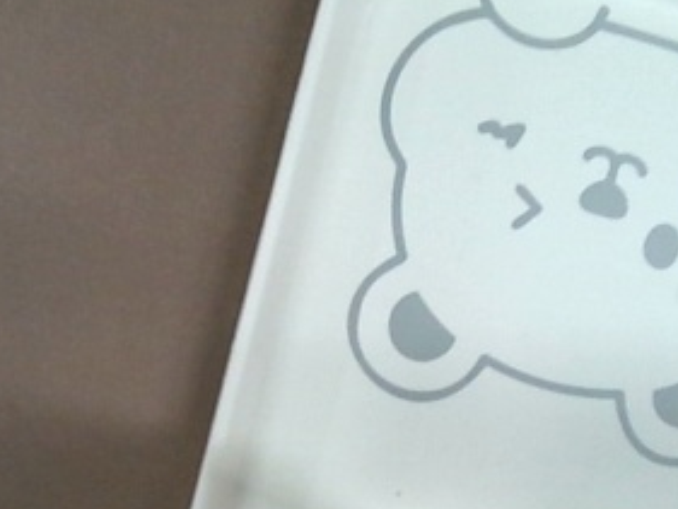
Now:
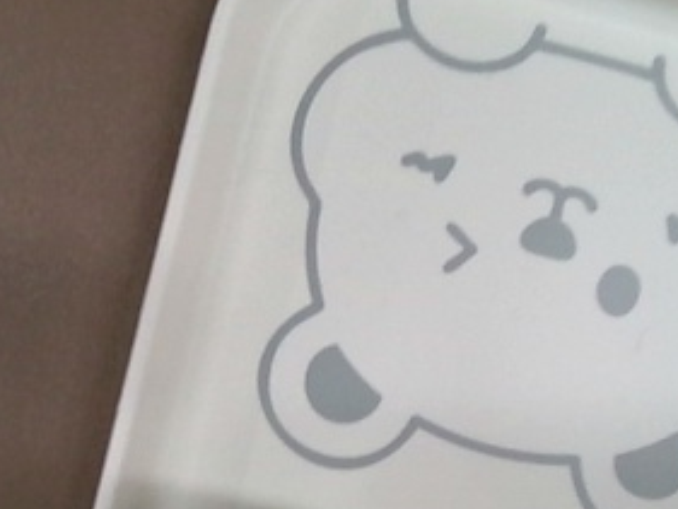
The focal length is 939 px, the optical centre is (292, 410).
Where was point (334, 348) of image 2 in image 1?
[415, 295]
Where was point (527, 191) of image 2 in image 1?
[586, 157]
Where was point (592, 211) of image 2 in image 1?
[642, 175]
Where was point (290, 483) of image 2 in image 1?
[374, 414]
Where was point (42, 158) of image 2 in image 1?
[154, 119]
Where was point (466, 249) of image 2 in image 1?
[533, 208]
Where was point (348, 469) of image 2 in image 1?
[425, 401]
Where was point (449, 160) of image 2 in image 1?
[520, 128]
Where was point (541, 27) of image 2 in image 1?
[604, 9]
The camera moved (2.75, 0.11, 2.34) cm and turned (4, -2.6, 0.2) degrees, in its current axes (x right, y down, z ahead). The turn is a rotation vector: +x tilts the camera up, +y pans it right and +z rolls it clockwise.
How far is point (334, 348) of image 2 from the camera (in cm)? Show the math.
Match in image 1: (415, 295)
Lens distortion: small
Corrected for the turn = (415, 295) rotated by (-4, 2.6, -0.2) degrees = (457, 360)
Disparity in x = 457 - 334 = 123 px
Pixels from centre = 457 - 292 = 165 px
Depth = (focal length · move right - pixels from centre · move ahead) / disparity = (939 · 2.75 - 165 · 2.34) / 123 = (2582.25 - 386.1) / 123 = 2196.15 / 123 = 17.9 cm
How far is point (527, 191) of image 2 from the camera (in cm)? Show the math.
Match in image 1: (586, 157)
Lens distortion: small
Corrected for the turn = (586, 157) rotated by (-4, 2.6, -0.2) degrees = (627, 222)
Disparity in x = 627 - 527 = 100 px
Pixels from centre = 627 - 292 = 335 px
Depth = (focal length · move right - pixels from centre · move ahead) / disparity = (939 · 2.75 - 335 · 2.34) / 100 = (2582.25 - 783.9) / 100 = 1798.35 / 100 = 18.0 cm
